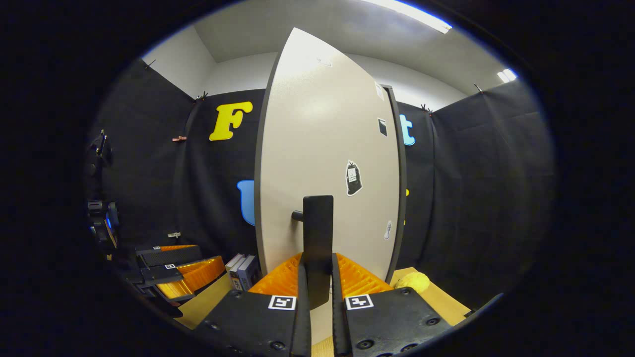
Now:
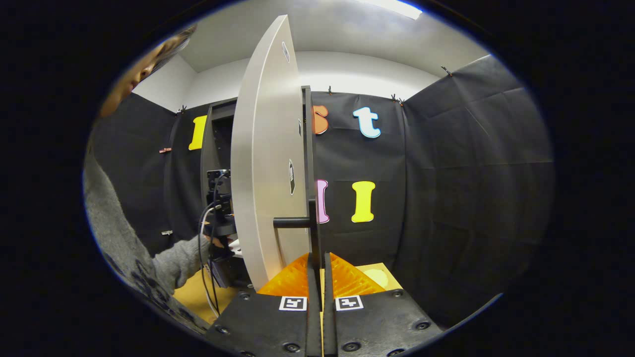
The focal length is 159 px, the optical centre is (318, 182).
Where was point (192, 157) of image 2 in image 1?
[211, 149]
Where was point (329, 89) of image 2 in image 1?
hidden
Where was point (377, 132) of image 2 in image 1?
[412, 140]
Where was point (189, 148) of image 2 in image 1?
[210, 138]
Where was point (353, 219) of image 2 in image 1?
hidden
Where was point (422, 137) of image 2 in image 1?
[450, 147]
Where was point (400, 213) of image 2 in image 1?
[426, 219]
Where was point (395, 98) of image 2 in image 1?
[425, 108]
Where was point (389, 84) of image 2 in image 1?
[417, 93]
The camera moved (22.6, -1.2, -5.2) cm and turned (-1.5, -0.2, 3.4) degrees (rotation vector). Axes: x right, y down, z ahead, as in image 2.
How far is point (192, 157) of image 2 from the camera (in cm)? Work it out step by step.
In image 1: (211, 149)
Lens distortion: too large to triangulate
Estimated depth ~ 83.8 cm
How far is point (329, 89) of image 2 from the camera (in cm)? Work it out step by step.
In image 1: hidden, so can't triangulate
Estimated depth ~ 95.8 cm
